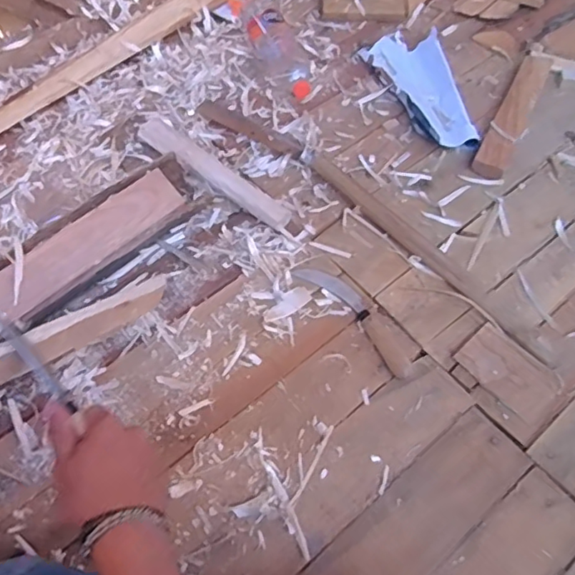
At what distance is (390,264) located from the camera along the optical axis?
768 mm

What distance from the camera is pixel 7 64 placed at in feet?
2.91

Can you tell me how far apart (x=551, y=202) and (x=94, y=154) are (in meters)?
0.68

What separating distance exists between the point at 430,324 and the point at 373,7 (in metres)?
0.62

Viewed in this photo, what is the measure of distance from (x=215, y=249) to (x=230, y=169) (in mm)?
136

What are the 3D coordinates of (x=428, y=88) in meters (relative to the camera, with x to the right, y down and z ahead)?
(0.232, -0.329, 0.935)

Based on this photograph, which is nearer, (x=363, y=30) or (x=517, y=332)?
(x=517, y=332)

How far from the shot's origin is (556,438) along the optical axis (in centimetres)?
66.1

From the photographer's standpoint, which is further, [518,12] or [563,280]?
[518,12]

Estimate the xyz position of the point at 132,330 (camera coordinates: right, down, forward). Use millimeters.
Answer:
(-190, 52, 696)

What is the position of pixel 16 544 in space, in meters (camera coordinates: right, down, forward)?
(-0.275, 0.261, 0.575)

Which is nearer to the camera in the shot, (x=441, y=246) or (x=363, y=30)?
(x=441, y=246)

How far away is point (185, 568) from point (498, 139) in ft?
2.36

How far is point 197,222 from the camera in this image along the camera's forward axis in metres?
0.79

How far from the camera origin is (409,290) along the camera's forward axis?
2.464 ft

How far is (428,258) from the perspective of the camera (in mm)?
774

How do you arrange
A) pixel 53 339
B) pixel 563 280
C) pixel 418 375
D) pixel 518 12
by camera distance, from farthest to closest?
pixel 518 12
pixel 563 280
pixel 418 375
pixel 53 339

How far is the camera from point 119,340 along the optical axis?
69.3 cm

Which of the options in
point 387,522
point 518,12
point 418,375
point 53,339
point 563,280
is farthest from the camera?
point 518,12

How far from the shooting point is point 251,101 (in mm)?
906

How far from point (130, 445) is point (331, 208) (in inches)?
18.69

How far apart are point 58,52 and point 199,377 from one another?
0.61 metres

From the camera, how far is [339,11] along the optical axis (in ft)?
3.31
